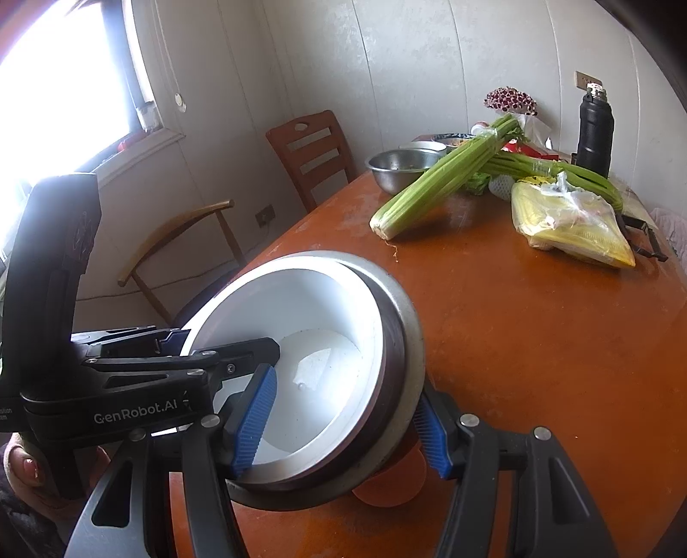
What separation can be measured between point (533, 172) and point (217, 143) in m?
1.079

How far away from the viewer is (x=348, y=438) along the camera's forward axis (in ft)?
0.248

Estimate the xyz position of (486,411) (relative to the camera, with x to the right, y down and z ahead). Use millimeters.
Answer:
(119, 91, 176)

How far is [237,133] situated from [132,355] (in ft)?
3.745

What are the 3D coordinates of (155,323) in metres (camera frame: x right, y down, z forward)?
(-0.694, 0.088, 0.806)

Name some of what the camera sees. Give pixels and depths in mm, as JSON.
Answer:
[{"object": "small orange disc", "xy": [391, 485], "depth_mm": 126}]

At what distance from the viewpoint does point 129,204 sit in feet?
2.083

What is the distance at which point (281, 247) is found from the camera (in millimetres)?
412

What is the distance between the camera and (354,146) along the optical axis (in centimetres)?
112.3

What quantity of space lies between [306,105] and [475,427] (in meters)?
1.423

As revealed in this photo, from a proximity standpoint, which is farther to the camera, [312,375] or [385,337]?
[312,375]

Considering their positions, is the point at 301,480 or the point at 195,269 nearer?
the point at 301,480

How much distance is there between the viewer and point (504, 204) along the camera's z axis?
387 mm

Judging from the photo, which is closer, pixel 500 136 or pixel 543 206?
pixel 543 206

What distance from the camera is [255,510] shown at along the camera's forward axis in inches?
5.96

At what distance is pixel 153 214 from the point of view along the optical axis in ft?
2.395

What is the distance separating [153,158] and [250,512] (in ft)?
3.337

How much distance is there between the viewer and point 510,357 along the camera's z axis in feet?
0.667
